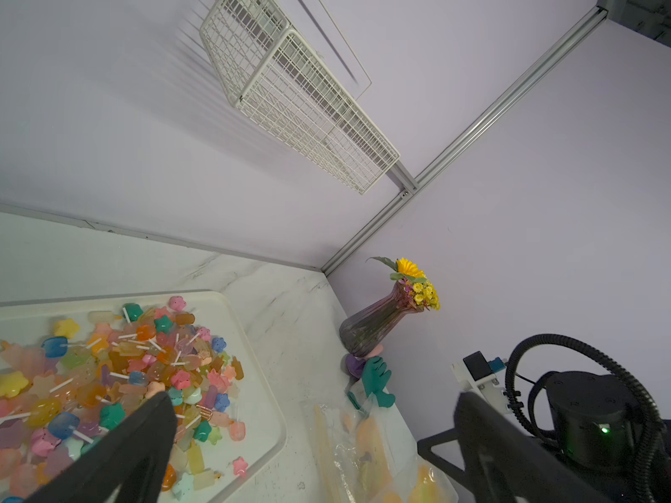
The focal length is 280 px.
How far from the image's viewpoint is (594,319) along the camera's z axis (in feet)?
2.101

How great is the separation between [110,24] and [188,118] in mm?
128

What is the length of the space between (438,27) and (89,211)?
653 millimetres

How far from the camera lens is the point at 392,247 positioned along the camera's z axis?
915mm

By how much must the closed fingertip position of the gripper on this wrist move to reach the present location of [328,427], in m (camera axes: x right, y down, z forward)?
(-0.009, 0.259, 0.438)

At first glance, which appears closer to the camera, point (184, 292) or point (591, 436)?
point (591, 436)

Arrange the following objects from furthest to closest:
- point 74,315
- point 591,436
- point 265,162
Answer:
point 265,162
point 74,315
point 591,436

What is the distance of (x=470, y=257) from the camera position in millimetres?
789

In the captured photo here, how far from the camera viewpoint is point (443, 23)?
1.649 ft

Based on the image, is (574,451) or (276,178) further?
(276,178)

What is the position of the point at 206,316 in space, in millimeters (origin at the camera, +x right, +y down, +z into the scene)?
(-222, 105, 474)

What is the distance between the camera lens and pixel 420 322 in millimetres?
835

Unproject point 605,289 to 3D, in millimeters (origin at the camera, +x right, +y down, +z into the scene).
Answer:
(572, 75, 638)

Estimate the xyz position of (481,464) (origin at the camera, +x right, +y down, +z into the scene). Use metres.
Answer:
(0.042, 0.058, 0.086)

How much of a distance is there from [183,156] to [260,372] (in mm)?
361

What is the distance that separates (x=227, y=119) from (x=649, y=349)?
2.899 ft

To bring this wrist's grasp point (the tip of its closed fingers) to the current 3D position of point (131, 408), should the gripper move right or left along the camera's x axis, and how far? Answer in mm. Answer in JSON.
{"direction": "left", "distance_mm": 214}

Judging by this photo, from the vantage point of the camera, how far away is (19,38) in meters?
0.262

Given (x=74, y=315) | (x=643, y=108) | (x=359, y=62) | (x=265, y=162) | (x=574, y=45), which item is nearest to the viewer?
(x=74, y=315)

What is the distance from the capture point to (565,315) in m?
0.667

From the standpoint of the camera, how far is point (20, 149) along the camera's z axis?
324 mm

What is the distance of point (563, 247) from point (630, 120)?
287 millimetres

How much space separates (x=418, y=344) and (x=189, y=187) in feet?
2.289

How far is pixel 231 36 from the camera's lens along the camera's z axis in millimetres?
343

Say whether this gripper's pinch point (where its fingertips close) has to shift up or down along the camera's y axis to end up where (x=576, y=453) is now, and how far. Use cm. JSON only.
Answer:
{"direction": "down", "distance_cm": 12.8}

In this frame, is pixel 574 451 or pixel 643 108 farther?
pixel 643 108

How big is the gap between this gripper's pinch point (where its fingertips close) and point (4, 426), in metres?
0.321
